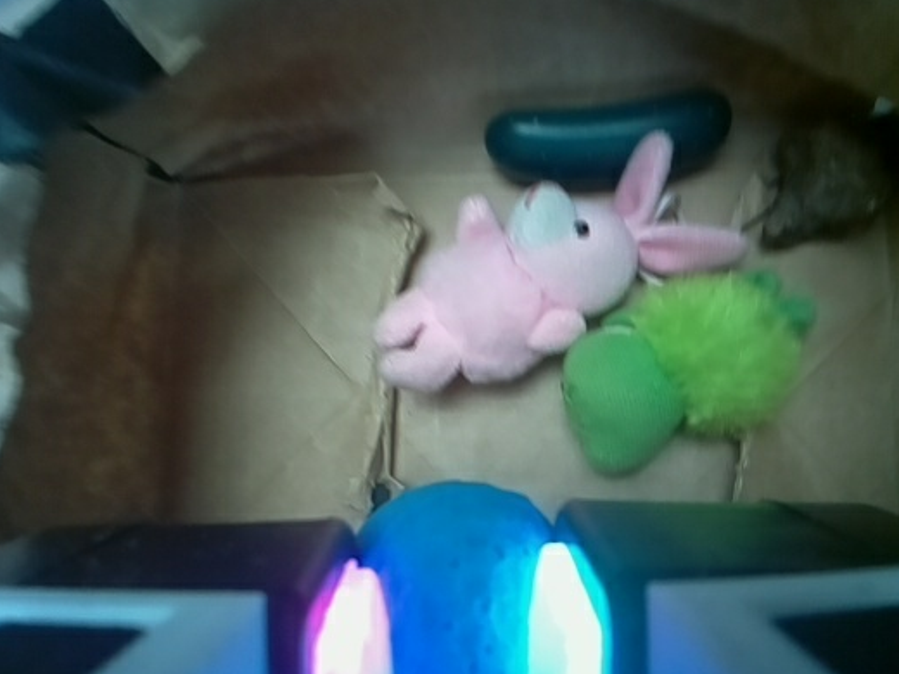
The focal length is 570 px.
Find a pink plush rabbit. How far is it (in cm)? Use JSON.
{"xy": [500, 303], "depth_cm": 15.5}
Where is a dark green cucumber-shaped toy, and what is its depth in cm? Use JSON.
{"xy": [573, 147], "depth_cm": 16.9}
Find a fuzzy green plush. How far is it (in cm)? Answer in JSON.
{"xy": [699, 356], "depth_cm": 14.3}
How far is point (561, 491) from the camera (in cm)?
17.7
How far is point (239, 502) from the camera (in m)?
0.195
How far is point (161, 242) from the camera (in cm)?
20.6
